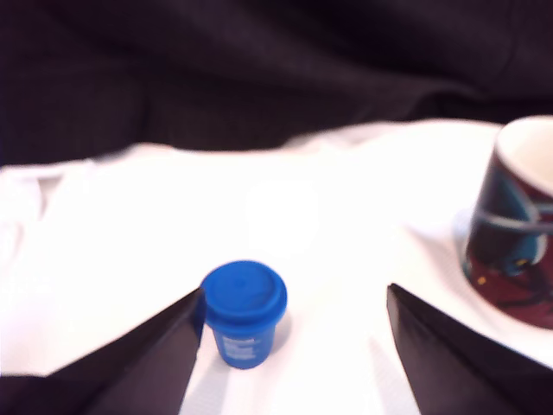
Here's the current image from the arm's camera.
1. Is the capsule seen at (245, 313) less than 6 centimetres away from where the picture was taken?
no
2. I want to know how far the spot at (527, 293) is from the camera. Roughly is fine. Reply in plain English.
The estimated depth of the spot at (527, 293) from the camera is 18 centimetres.
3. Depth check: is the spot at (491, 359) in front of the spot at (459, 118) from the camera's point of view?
yes
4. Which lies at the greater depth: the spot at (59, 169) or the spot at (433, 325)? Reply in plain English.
Of the spot at (59, 169) and the spot at (433, 325), the one sitting further away is the spot at (59, 169).
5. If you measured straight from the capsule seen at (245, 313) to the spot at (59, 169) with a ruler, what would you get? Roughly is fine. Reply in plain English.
The real-world distance between the capsule seen at (245, 313) and the spot at (59, 169) is approximately 22 centimetres.
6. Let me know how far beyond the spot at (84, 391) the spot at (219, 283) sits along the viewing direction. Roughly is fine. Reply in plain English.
The spot at (219, 283) is farther from the camera than the spot at (84, 391) by 7 centimetres.
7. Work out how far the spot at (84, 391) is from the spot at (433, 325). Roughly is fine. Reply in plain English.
The spot at (433, 325) lies at a distance from the spot at (84, 391) of about 8 centimetres.
